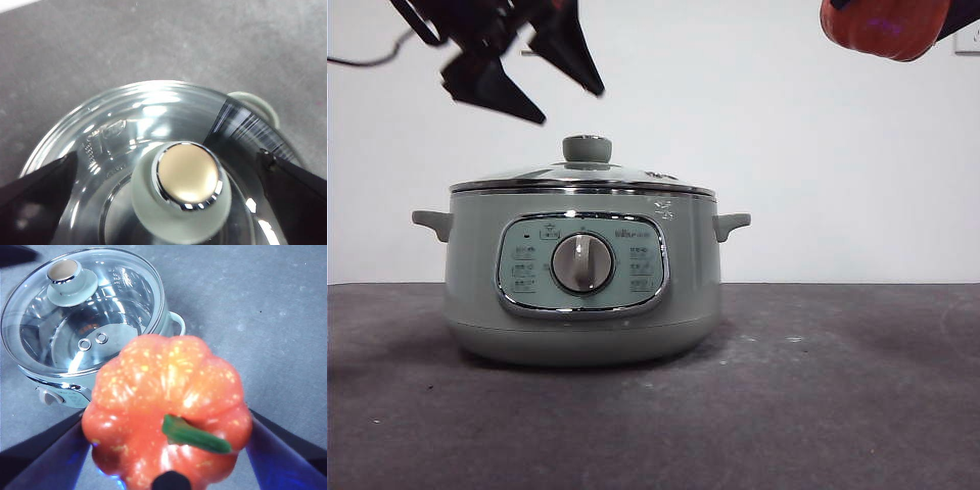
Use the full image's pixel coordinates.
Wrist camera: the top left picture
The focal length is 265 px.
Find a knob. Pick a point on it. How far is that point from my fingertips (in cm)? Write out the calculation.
Where the fingertips would meet: at (167, 158), depth ≈ 13.3 cm
Knob: at (188, 175), depth ≈ 17.1 cm
Ahead = object depth − fingertip depth = 17.1 − 13.3 = 3.8 cm
Right of the fingertips ≈ 1.3 cm
Down from the fingertips ≈ 1.8 cm
Total distance = √(ahead² + right² + down²) = √(3.8² + 1.3² + 1.8²) = 4.4 cm
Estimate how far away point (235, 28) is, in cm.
58.4
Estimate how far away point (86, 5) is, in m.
0.580
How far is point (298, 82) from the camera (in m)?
0.505
